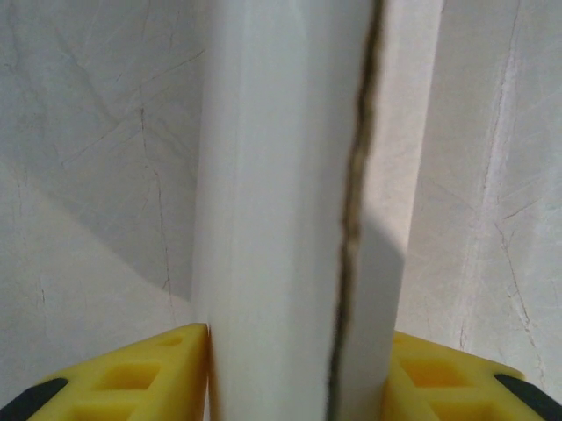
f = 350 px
> If you measured from the camera, would the spot at (165, 347) or the spot at (546, 61) be closer? Format: JSON
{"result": "spot at (165, 347)"}
> Which would the camera see as farther away: the spot at (522, 57) or the paper box seen at (281, 219)? Format: JSON
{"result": "spot at (522, 57)"}
> The spot at (558, 209) is it farther from camera than the spot at (371, 389)? Format: JSON
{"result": true}
> What's the distance from my viewpoint to the spot at (147, 373) in cm? Format: JSON
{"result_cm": 7.1}
> What is the distance between the camera and the spot at (87, 155) in cm? Format: JSON
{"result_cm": 19.7}
> Now find how far the spot at (558, 209) is from the paper box seen at (281, 219). [cm] Format: JSON
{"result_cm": 17.3}
